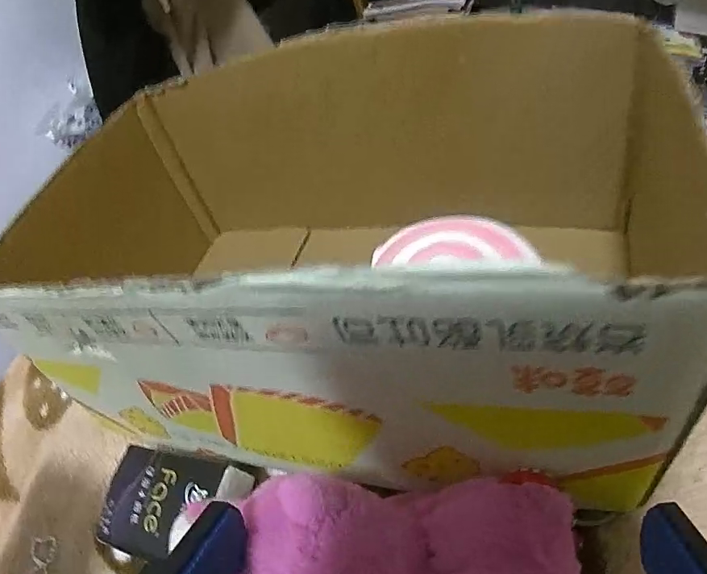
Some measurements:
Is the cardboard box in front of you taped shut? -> No, it's open.
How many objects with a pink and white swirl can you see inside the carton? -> I can see one object with a pink and white swirl in there.
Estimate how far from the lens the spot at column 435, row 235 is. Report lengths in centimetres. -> 16.4 centimeters
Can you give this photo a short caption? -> Open cardboard box behind a pink plush item
